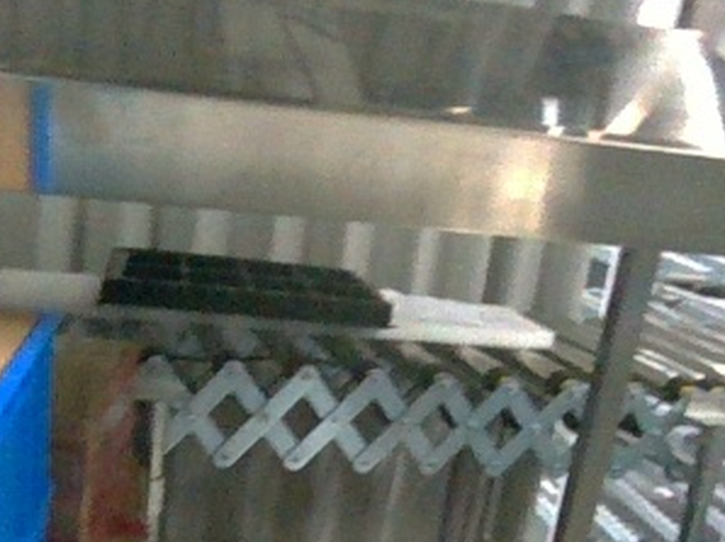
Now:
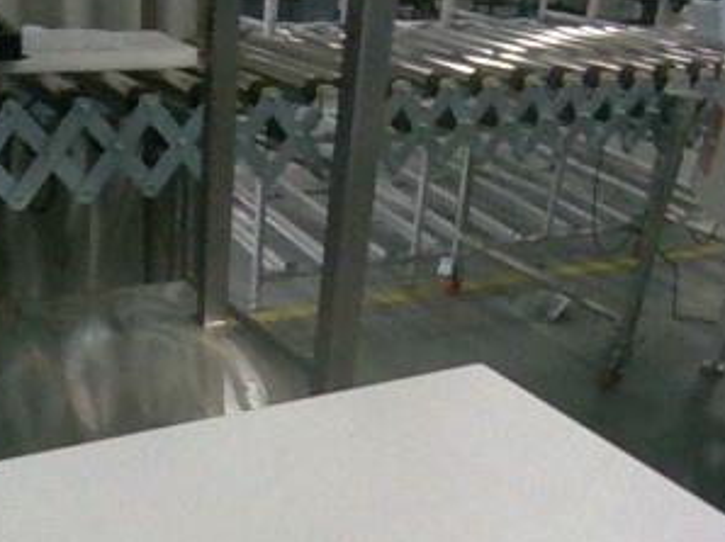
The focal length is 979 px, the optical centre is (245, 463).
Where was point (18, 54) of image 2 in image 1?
[386, 323]
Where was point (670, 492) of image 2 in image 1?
out of view
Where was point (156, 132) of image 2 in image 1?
[511, 415]
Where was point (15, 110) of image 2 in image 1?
[380, 380]
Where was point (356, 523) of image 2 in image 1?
out of view
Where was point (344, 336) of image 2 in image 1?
out of view
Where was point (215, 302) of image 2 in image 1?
out of view
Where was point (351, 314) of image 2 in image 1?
out of view
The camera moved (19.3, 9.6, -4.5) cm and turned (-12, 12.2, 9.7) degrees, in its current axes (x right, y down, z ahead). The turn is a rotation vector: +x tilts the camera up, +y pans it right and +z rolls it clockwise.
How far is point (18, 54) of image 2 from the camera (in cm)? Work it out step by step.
In image 1: (386, 323)
Lens distortion: small
With the camera's turn undone = (386, 323) rotated by (12, -12.2, -9.7) degrees = (134, 100)
Parallax in x = 134 − 18 = 116 px
Pixels from centre = 134 − 245 = -111 px
Depth = (focal length × move right − pixels from centre × move ahead) ÷ parallax = (979 × 19.3 − (-111) × (-4.5)) ÷ 116 = (18894.7 − 499.5) ÷ 116 = 18395.2 ÷ 116 = 158.6 cm
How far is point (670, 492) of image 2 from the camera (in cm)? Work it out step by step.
In image 1: out of view, so can't triangulate
Depth by eye ≈ 65.6 cm
